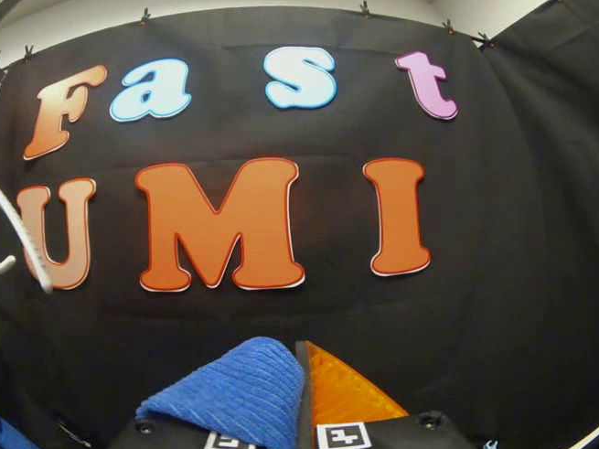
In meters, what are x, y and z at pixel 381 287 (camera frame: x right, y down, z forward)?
(0.188, 0.163, 0.633)

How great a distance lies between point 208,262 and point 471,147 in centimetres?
79.5

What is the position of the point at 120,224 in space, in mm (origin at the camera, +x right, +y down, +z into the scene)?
(-404, 2, 572)

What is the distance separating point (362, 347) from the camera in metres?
0.606

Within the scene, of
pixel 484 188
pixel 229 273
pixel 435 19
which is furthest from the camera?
pixel 435 19

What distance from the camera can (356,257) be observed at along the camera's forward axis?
63.5 centimetres

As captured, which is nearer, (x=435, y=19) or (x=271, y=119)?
(x=271, y=119)

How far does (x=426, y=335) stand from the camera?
0.628 metres

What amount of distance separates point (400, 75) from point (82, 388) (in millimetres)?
1376

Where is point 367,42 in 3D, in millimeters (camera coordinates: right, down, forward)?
(227, -658, 749)

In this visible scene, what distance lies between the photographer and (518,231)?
2.333ft

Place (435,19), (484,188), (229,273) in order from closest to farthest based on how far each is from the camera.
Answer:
(229,273)
(484,188)
(435,19)

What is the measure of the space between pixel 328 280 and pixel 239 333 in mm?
235

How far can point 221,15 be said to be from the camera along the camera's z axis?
28.33 inches

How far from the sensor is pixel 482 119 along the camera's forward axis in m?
0.758

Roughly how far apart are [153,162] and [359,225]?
0.507 m

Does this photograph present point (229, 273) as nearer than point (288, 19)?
Yes

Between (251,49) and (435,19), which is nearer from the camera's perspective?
(251,49)

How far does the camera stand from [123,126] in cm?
60.9

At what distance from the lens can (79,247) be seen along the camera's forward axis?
1.736ft

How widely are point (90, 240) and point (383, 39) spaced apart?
109.6 centimetres

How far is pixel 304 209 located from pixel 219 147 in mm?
254

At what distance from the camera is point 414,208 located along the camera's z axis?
66.9 cm
